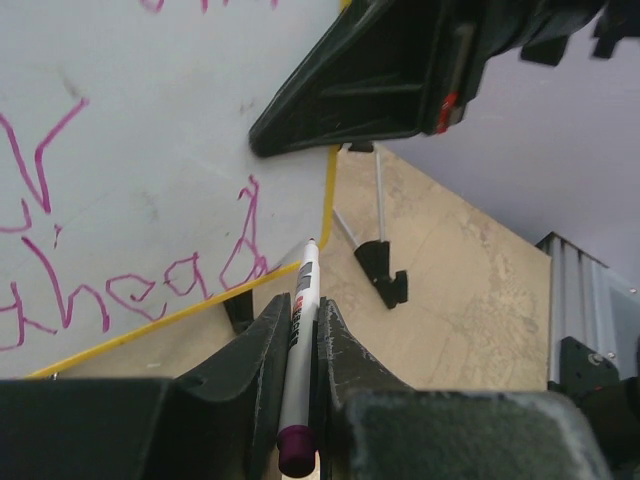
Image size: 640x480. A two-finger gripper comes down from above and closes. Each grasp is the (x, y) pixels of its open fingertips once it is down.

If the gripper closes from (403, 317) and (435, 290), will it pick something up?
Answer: No

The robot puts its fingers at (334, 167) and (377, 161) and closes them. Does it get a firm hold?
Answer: No

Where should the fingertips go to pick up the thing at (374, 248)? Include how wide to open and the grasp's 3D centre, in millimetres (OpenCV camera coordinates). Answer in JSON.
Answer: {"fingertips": [[368, 234], [388, 228]], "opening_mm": 28, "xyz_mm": [52, -12, 387]}

